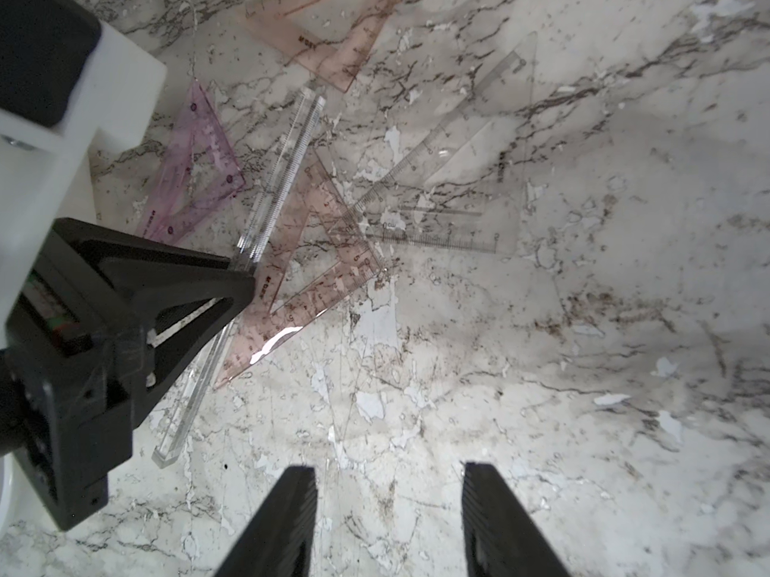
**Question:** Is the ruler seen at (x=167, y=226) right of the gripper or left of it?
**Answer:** left

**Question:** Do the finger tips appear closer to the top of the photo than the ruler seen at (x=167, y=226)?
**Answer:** no

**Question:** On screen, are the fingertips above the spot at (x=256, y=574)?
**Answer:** yes

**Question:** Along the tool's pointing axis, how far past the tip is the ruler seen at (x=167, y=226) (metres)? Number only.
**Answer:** 0.155

